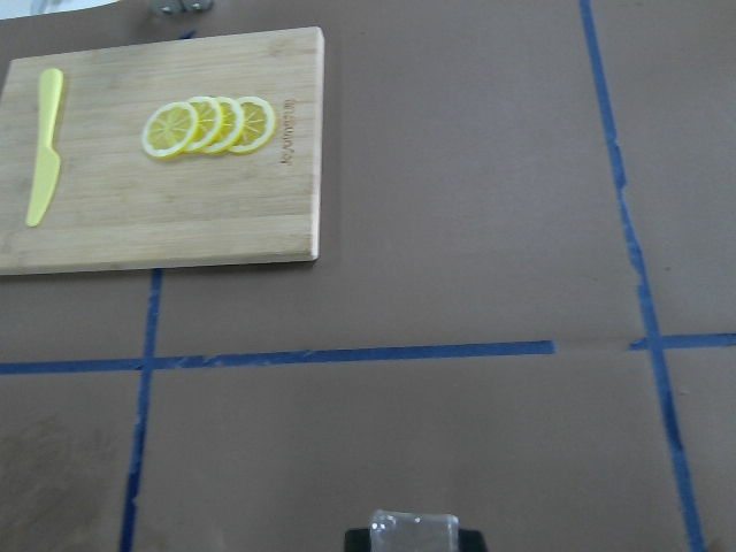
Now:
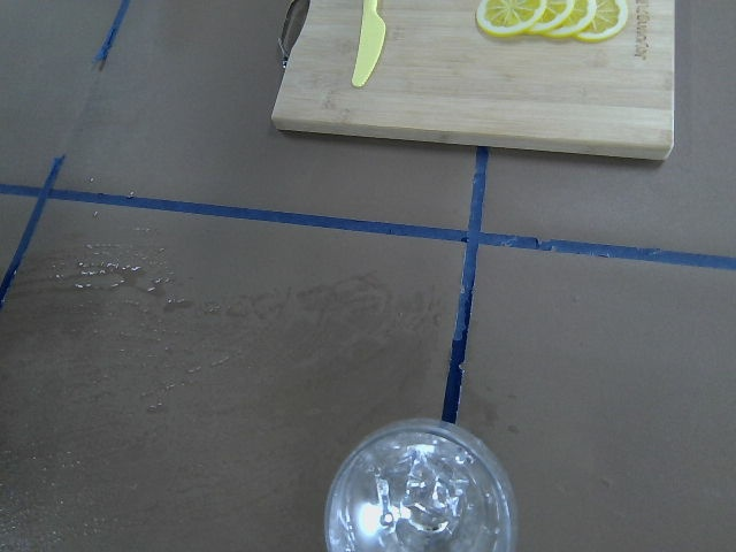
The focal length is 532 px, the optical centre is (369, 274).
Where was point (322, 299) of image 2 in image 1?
[8, 452]
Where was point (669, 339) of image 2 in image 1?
[318, 439]
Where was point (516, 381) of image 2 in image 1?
[185, 505]
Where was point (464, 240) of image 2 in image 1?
[139, 368]
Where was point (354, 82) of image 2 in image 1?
[29, 222]
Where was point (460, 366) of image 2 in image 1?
[134, 499]
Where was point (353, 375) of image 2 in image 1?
[36, 527]
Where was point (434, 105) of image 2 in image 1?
[103, 236]
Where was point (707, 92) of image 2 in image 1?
[354, 186]
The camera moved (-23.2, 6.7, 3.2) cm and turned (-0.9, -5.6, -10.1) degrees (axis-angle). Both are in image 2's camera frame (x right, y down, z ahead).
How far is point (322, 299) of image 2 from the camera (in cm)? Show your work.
In image 1: (8, 452)
Lens distortion: small
Corrected for the turn = (8, 452) rotated by (0.9, 5.6, 10.1) degrees = (58, 375)
Disparity in x = 58 − 322 = -264 px
Pixels from centre = 58 − 369 = -311 px
Depth = (focal length × move right − pixels from centre × move ahead) / disparity = (532 × (-23.2) − (-311) × 3.2) / (-264) = (-12342.4 − (-995.2)) / (-264) = -11347.2 / (-264) = 43.0 cm
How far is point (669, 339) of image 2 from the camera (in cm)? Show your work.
In image 1: (318, 439)
Lens distortion: small
Corrected for the turn = (318, 439) rotated by (0.9, 5.6, 10.1) degrees = (343, 422)
Disparity in x = 343 − 669 = -326 px
Pixels from centre = 343 − 369 = -26 px
Depth = (focal length × move right − pixels from centre × move ahead) / disparity = (532 × (-23.2) − (-26) × 3.2) / (-326) = (-12342.4 − (-83.2)) / (-326) = -12259.2 / (-326) = 37.6 cm
